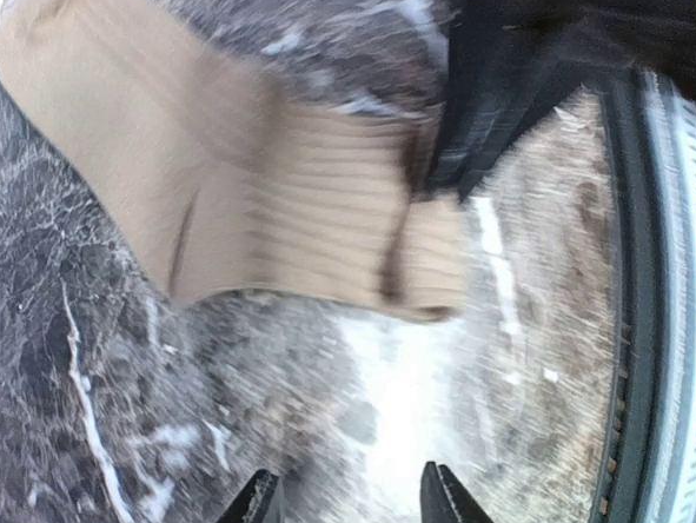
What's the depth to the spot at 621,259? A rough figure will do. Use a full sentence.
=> From the lens, the spot at 621,259 is about 18 centimetres away.
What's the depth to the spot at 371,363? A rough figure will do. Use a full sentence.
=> From the lens, the spot at 371,363 is about 14 centimetres away.
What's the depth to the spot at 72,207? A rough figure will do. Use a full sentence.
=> From the lens, the spot at 72,207 is about 13 centimetres away.
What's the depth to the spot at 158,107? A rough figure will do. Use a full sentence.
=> From the lens, the spot at 158,107 is about 14 centimetres away.
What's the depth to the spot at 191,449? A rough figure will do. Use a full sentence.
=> From the lens, the spot at 191,449 is about 12 centimetres away.
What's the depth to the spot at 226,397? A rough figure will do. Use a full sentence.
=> From the lens, the spot at 226,397 is about 13 centimetres away.
